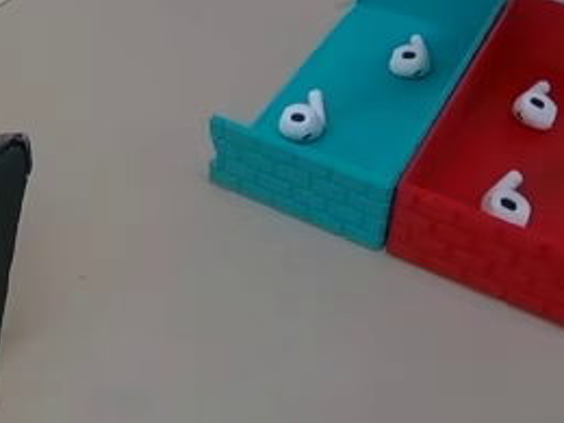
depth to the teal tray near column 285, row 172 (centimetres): 30.3
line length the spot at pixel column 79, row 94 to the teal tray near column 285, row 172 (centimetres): 11.4
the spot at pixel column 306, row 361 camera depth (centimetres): 27.5
